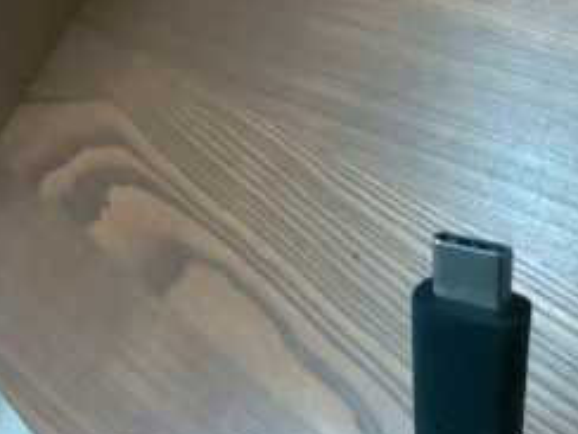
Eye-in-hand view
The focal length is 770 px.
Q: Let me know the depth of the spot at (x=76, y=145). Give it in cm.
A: It's about 73.7 centimetres away.
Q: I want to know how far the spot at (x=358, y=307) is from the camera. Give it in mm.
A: The spot at (x=358, y=307) sits about 477 millimetres away.
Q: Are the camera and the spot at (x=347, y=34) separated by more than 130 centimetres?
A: No
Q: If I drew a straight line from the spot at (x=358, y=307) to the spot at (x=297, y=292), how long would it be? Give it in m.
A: approx 0.052 metres
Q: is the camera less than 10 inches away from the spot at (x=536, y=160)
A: No
